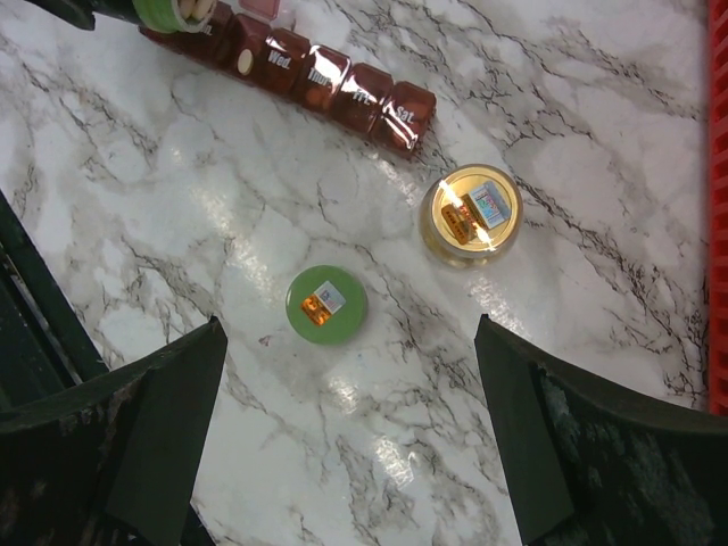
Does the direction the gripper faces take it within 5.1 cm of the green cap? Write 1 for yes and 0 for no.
0
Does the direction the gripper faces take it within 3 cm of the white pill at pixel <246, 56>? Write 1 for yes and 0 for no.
0
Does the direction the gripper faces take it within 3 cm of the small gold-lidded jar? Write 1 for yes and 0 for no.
0
